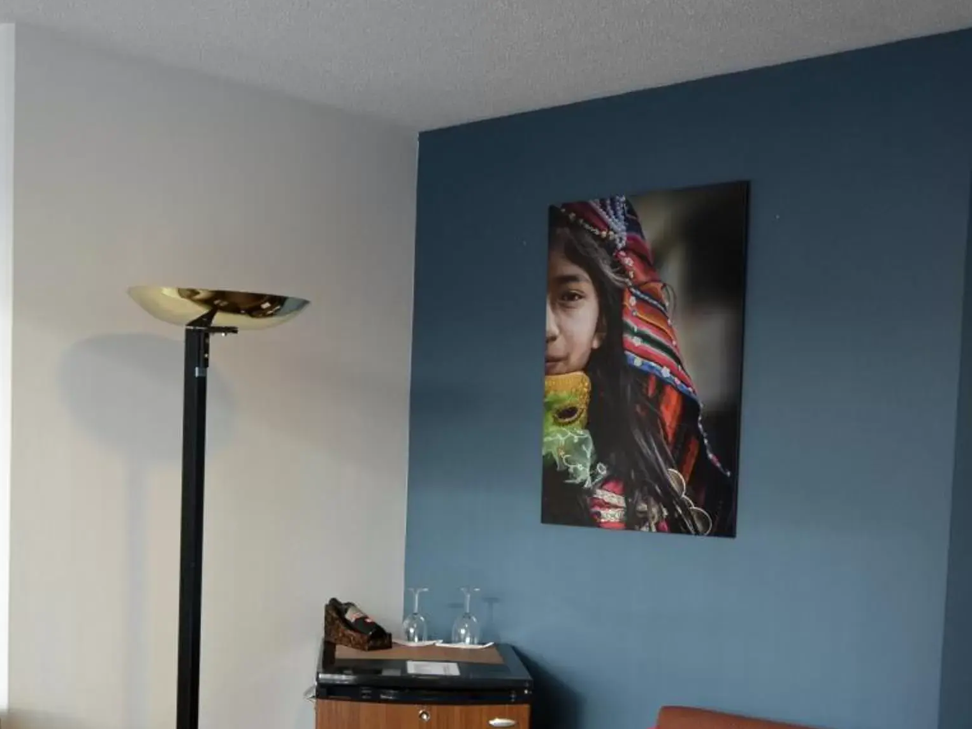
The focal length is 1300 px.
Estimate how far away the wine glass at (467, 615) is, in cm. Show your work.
Opposite edges: (466, 587), (466, 646)
Real span ~ 18.4 cm
Apparent span = 646 - 587 = 59 px
Distance from the camera = focal length * real span / apparent span = 1300 * 18.4 / 59 = 405.4 cm
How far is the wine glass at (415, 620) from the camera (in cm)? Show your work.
Opposite edges: (415, 586), (415, 645)
Real span ~ 18.9 cm
Apparent span = 645 - 586 = 59 px
Distance from the camera = focal length * real span / apparent span = 1300 * 18.9 / 59 = 416.4 cm
